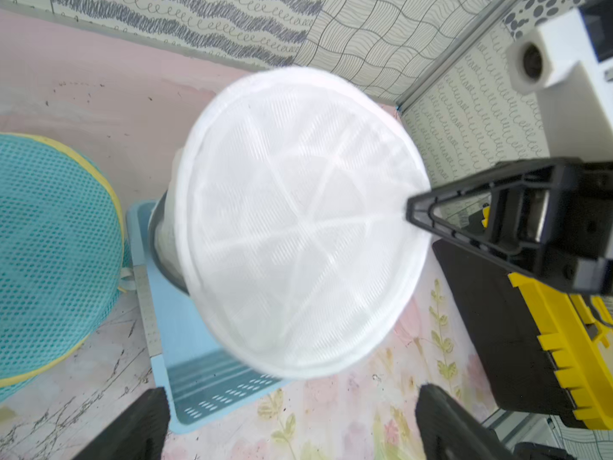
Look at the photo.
By how much should the gripper move forward to bring its tips level with the blue perforated basket at x=6, y=229? Answer in a sentence.
Answer:
Depth-wise, along the approach, the blue perforated basket at x=6, y=229 lies in front of the fingers by 134 mm.
What is the lateral distance, with direction, from the gripper tips to the blue perforated basket at x=6, y=229? Answer in a sentence.
Answer:
The lateral move that lines the hand up with the blue perforated basket at x=6, y=229 is 214 mm left.
